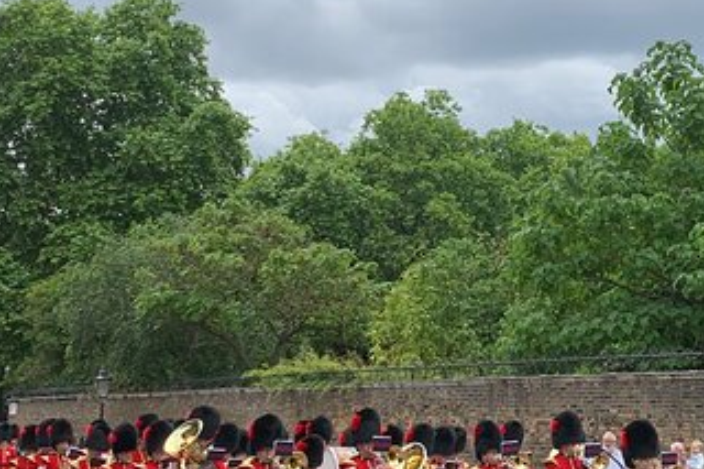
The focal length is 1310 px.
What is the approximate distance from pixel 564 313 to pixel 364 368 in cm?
553

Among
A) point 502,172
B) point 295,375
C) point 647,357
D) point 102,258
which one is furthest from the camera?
point 502,172

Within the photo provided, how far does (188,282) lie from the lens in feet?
119

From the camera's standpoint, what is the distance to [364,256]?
2094 inches

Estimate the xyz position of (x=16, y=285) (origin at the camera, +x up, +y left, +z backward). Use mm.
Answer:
(-1695, 11227, -44791)

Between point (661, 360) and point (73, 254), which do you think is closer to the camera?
point (661, 360)

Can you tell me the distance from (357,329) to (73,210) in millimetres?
13096

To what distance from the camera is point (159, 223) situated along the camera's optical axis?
139ft

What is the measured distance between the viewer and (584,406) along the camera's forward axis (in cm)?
2345

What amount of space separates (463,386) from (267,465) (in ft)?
44.5

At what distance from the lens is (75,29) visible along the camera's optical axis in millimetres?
46938

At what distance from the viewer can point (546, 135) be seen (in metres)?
64.8

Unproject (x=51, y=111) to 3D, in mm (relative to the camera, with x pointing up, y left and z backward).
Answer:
(4208, 10214, -45397)

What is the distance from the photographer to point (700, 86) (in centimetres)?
2683

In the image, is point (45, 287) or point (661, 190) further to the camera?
point (45, 287)

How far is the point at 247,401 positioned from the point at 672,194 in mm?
12900

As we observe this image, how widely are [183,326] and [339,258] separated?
16.5 feet

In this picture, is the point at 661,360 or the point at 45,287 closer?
the point at 661,360

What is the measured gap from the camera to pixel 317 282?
36.4 m

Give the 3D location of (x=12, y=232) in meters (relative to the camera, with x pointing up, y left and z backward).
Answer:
(0.08, 11.70, -46.06)

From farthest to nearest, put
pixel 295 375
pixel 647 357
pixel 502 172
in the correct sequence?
pixel 502 172, pixel 295 375, pixel 647 357

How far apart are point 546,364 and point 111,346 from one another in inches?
661

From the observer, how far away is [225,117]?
154ft
